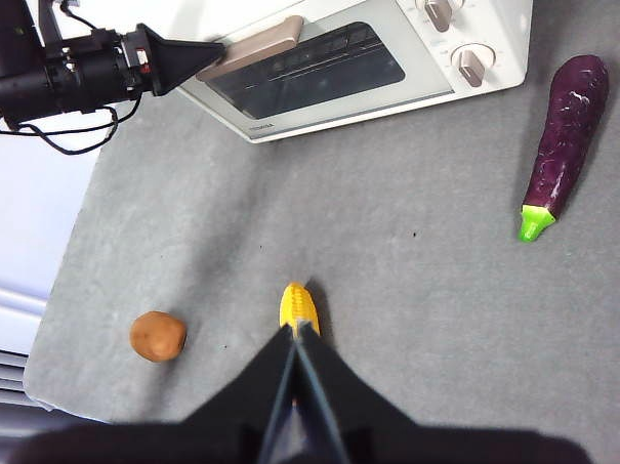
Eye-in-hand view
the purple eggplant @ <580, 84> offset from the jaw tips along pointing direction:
28.9 centimeters
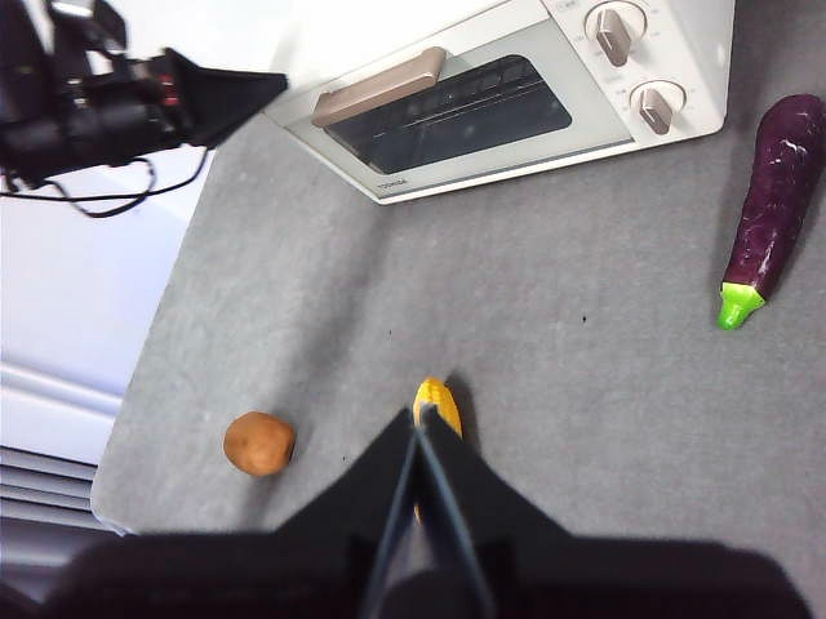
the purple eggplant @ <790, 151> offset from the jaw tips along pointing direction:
27.6 centimeters
